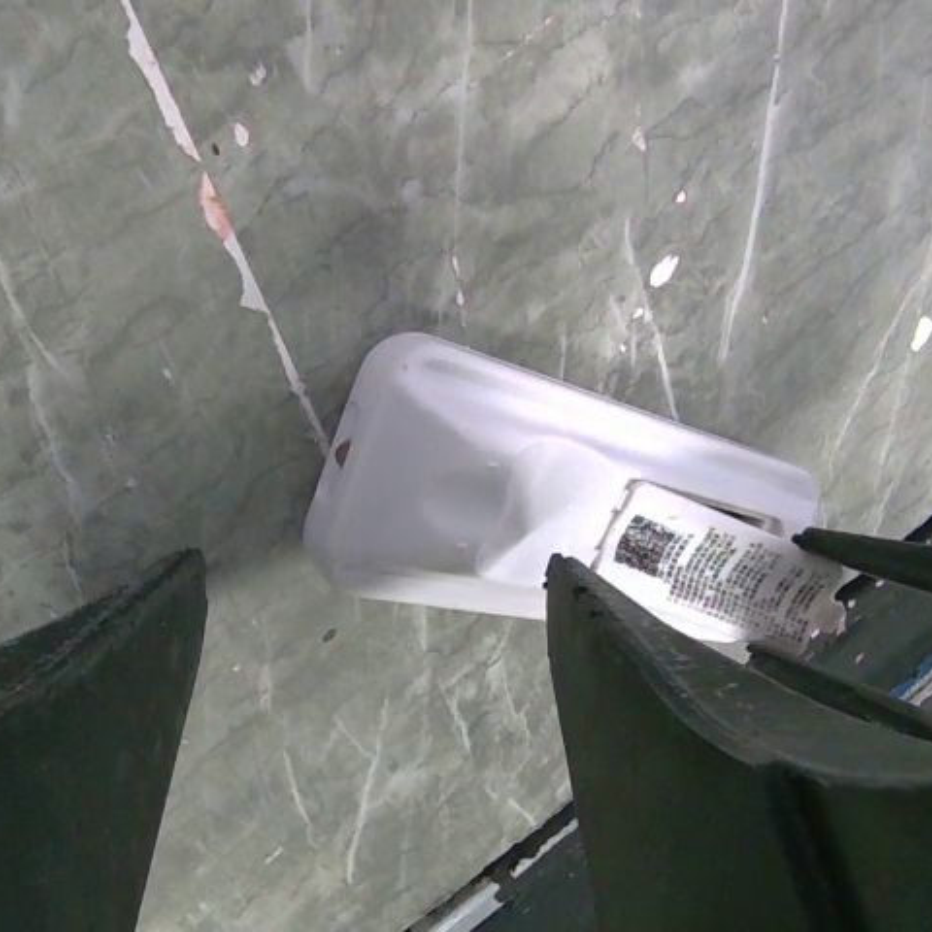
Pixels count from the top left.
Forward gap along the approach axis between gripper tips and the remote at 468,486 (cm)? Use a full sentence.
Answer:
In the pointing direction, the distance still to close between the jaws and the remote at 468,486 is 1.2 cm.
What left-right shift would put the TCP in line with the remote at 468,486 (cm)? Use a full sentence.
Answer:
Measured sideways from the fingers, the position of the remote at 468,486 is 1.7 cm to the right.
